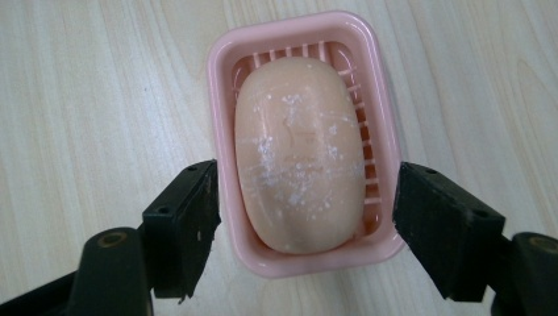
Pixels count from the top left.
1. how far between pixel (x=445, y=100) and pixel (x=66, y=217)
Report lengths in cm. Format: JSON
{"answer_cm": 23.3}
2. Pixel (x=269, y=94) to pixel (x=424, y=223), how far, in cm? Format: JSON
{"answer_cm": 7.9}
3. What is the distance between the camera and pixel (x=511, y=111), in cm? Format: JSON
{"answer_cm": 15.9}
